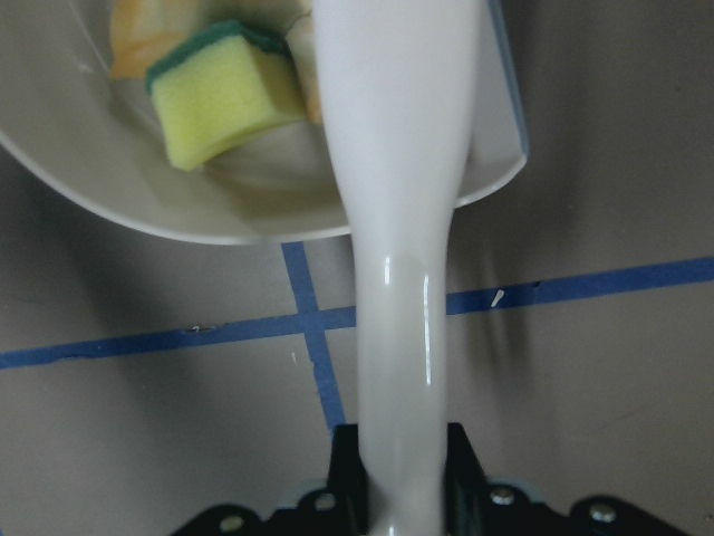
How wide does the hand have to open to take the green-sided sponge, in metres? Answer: around 0.043 m
